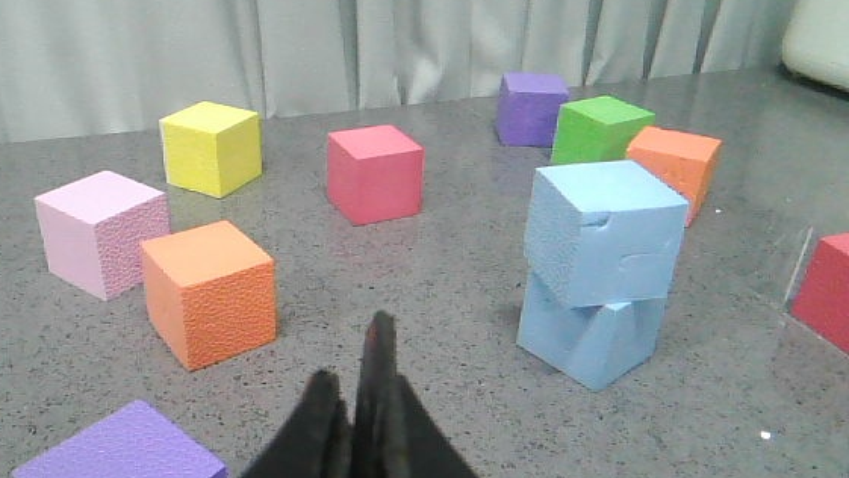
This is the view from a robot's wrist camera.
Question: If x increases rightward in the image, is the image x of the plain blue block at pixel column 604, row 224 minus the image x of the pink cube at pixel column 376, row 164 positive or negative?
Options: positive | negative
Answer: positive

Question: Suppose a radar at the camera lens pinged once. Would the echo off the pink cube at pixel column 376, row 164 arrive before the echo off the plain blue block at pixel column 604, row 224?
Options: no | yes
Answer: no

Question: If I'm facing the camera, should I look to my right or left of the plain blue block at pixel column 604, row 224 to find the pink cube at pixel column 376, row 164?
Options: left | right
Answer: right

